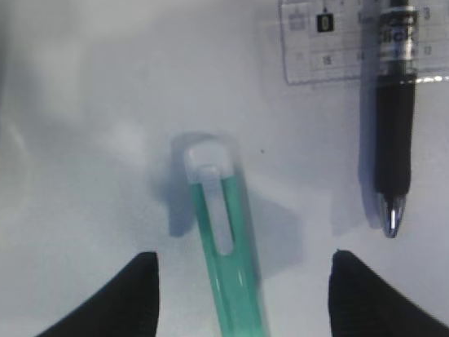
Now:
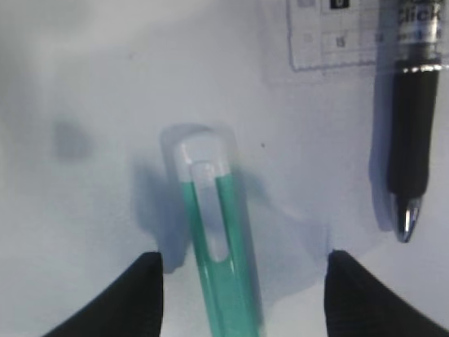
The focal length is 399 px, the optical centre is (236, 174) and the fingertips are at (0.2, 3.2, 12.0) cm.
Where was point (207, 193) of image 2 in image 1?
[213, 194]
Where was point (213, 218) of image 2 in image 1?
[219, 216]
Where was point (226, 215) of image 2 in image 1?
[231, 213]
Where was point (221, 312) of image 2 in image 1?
[227, 301]
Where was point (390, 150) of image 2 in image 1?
[376, 155]
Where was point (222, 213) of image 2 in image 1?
[227, 211]
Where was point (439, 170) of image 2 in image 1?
[420, 172]
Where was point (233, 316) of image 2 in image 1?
[239, 306]
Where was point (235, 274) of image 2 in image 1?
[240, 266]
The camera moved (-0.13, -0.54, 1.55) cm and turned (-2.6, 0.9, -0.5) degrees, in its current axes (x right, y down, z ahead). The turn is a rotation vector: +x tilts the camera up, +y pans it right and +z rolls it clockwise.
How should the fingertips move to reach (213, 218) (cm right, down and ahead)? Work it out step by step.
In image 1: (219, 216)
Lens distortion: small
Corrected for the turn = (219, 216) rotated by (2.6, -0.9, 0.5) degrees = (213, 198)
Parallax in y = 198 - 218 = -20 px
Pixels from centre = 198 - 174 = 24 px
Depth = (focal length * move down - pixels from centre * move ahead) / parallax = (399 * (-0.54) - 24 * 1.55) / (-20) = (-215.46 - 37.2) / (-20) = -252.66 / (-20) = 12.6 cm
Right of the camera = (x - centre x) * depth / focal length = (213 - 236) * 12.6 / 399 = -0.7 cm
Down from the camera = (y - centre y) * depth / focal length = (218 - 174) * 12.6 / 399 = 1.4 cm
From the fingertips = (right, down, depth) - fingertips = (-0.7, 1.4, 12.6) - (0.2, 3.2, 12.0) = (-0.9, -1.8, 0.6) cm
Is that point where the fingertips would close? maybe
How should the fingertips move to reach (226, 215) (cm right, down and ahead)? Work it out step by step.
In image 1: (231, 213)
Lens distortion: small
Corrected for the turn = (231, 213) rotated by (2.6, -0.9, 0.5) degrees = (224, 195)
Parallax in y = 195 - 215 = -20 px
Pixels from centre = 195 - 174 = 21 px
Depth = (focal length * move down - pixels from centre * move ahead) / parallax = (399 * (-0.54) - 21 * 1.55) / (-20) = (-215.46 - 32.55) / (-20) = -248.01 / (-20) = 12.4 cm
Right of the camera = (x - centre x) * depth / focal length = (226 - 236) * 12.4 / 399 = -0.3 cm
Down from the camera = (y - centre y) * depth / focal length = (215 - 174) * 12.4 / 399 = 1.3 cm
From the fingertips = (right, down, depth) - fingertips = (-0.3, 1.3, 12.4) - (0.2, 3.2, 12.0) = (-0.5, -1.9, 0.4) cm
Is that point where the fingertips would close? maybe
